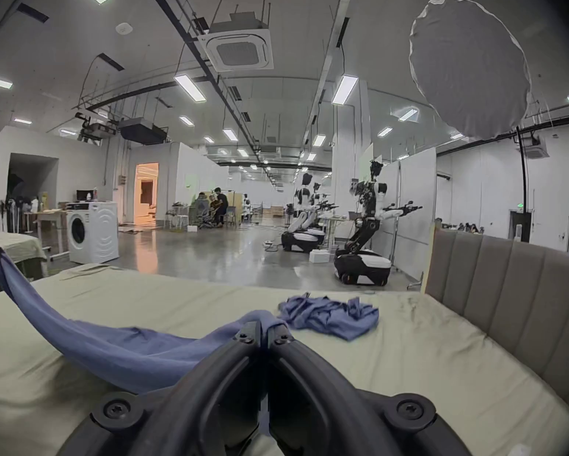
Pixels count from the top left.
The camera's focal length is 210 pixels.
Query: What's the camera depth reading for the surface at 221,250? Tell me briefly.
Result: About 381 centimeters.
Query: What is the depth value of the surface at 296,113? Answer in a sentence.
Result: Its depth is about 772 centimeters.
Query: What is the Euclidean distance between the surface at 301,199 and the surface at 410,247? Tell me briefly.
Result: Somewhere around 218 centimeters.
